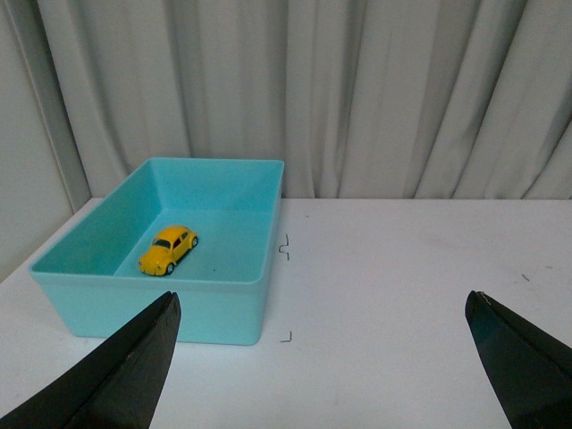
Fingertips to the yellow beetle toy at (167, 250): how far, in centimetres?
41
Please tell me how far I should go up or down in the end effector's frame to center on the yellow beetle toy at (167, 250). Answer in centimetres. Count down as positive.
21
